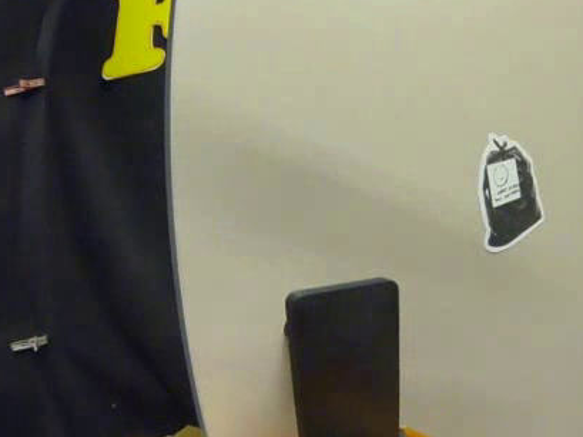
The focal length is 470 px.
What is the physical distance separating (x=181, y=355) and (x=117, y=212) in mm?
375

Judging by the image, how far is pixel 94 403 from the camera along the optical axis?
97.9cm

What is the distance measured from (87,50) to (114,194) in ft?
1.42

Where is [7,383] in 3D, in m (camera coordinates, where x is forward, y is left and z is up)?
(0.876, 0.677, -0.418)

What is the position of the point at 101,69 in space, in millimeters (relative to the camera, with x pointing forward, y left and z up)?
(992, 457, 404)

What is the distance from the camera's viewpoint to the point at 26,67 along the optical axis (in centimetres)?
104.8

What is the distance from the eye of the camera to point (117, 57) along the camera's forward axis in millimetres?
977

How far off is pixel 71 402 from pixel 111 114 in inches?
30.45

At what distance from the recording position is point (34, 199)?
1014 mm

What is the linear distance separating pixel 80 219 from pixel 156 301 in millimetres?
279

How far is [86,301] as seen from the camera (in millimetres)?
998

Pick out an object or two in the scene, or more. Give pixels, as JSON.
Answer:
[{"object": "white cabinet door", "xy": [405, 138]}, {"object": "dark upright handle", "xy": [342, 379]}]

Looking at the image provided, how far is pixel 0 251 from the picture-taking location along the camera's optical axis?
3.109 feet

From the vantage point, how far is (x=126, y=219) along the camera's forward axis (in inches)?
37.70

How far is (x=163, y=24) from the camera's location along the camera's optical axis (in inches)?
36.81
